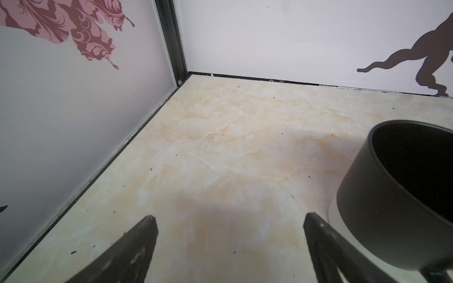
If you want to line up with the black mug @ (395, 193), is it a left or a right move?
Hmm, right.

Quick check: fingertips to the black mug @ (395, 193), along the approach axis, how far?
0.008 m from the fingertips.

